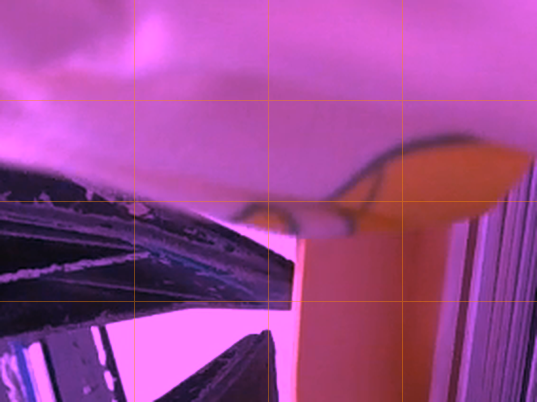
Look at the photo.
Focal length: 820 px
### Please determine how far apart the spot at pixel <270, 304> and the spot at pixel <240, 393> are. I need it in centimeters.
6 centimeters

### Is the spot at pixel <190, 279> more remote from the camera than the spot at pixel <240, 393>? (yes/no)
yes

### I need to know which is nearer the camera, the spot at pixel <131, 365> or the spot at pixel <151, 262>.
the spot at pixel <151, 262>

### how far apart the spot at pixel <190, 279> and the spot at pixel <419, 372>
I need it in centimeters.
6 centimeters

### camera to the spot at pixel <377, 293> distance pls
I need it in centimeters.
18 centimeters

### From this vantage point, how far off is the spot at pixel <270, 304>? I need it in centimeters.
18 centimeters

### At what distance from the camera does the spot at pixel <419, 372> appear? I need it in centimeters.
18 centimeters

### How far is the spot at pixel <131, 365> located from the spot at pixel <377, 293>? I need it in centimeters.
15 centimeters

